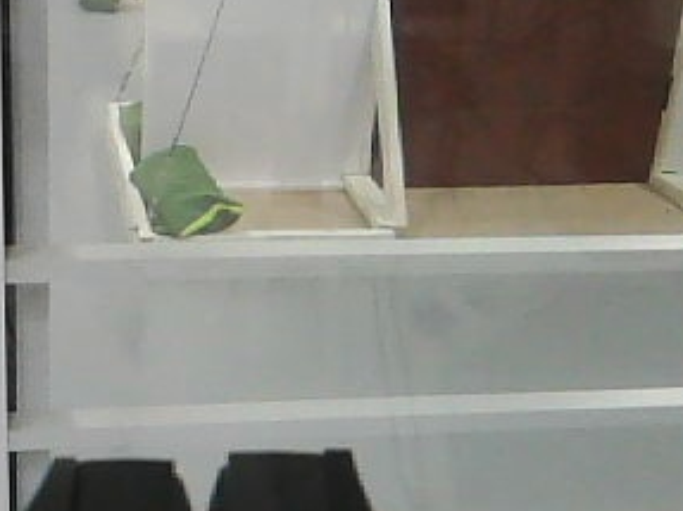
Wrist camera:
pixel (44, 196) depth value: 39.3 centimetres
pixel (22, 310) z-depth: 35.8 centimetres
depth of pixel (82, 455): 39.7 centimetres
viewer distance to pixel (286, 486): 10.8 centimetres
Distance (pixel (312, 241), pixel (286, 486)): 32.5 centimetres
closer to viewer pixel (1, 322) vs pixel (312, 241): pixel (1, 322)
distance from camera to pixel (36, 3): 37.1 centimetres
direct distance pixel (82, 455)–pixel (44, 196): 9.0 centimetres
